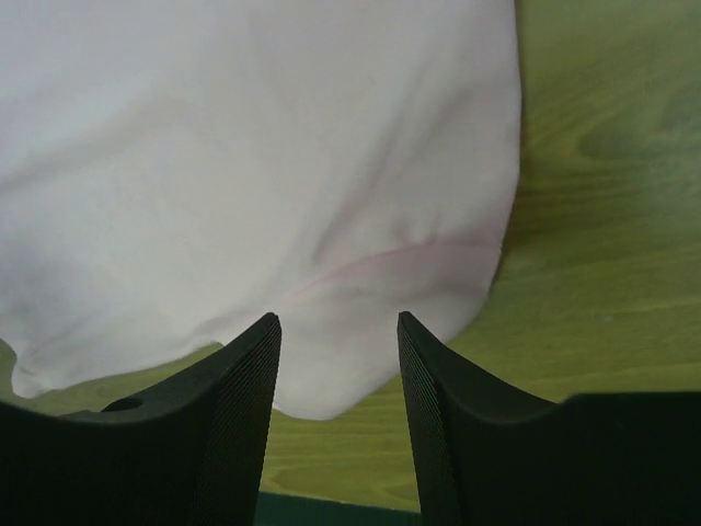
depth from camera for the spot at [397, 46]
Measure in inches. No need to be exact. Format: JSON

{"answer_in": 6}

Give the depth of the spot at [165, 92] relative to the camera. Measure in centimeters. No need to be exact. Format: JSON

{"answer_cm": 22}

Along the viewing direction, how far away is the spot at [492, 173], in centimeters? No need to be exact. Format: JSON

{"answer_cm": 16}

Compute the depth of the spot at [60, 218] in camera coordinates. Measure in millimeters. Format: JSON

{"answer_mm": 312}

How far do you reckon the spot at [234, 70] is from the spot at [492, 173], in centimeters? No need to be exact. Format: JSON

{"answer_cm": 12}

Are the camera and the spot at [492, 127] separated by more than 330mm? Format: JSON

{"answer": false}

